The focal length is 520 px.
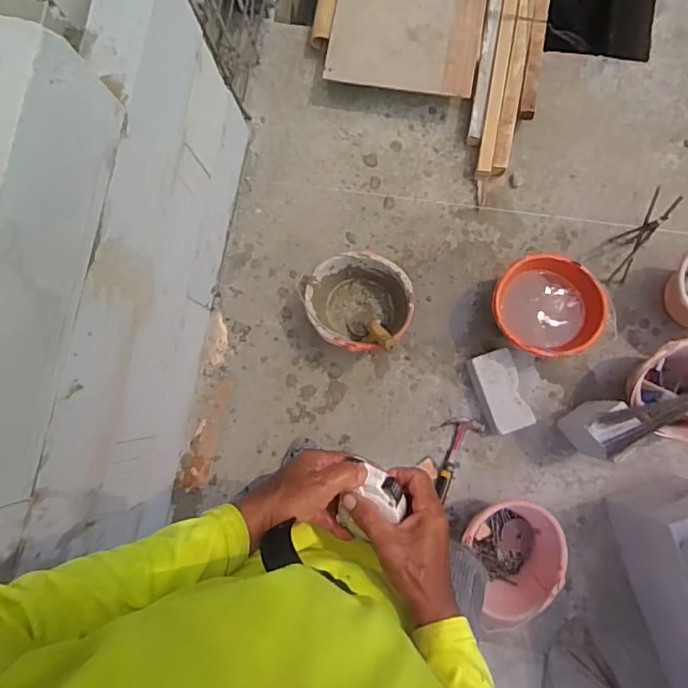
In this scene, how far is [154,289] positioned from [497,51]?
1107 mm

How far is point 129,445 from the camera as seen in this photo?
108.5cm

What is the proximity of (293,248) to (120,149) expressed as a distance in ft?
2.19

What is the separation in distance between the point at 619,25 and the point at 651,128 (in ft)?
1.84

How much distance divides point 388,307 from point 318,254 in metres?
0.25

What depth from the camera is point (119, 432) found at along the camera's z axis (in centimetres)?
103.8

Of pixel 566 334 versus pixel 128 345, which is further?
pixel 566 334

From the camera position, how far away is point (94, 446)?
3.105ft

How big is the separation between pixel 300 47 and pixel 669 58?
1025mm

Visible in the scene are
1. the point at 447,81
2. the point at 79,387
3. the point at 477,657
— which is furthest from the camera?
the point at 447,81

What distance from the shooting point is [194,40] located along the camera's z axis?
40.31 inches

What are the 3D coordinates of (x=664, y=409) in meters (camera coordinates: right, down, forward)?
(0.705, 0.145, 1.148)

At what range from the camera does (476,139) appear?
4.610 ft

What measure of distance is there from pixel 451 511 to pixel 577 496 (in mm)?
324

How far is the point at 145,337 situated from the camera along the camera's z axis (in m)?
1.05

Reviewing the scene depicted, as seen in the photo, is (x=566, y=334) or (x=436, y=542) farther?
(x=566, y=334)

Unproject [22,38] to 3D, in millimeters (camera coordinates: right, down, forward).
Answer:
(-384, -364, 623)

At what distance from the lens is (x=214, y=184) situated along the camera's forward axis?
1.28 m

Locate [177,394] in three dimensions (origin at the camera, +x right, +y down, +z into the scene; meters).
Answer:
(-0.411, 0.124, 1.292)

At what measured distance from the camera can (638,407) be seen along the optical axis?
1149 mm

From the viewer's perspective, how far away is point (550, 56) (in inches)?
57.95

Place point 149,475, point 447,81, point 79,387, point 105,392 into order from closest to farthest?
point 79,387 < point 105,392 < point 149,475 < point 447,81

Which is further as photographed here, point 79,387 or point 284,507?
point 79,387
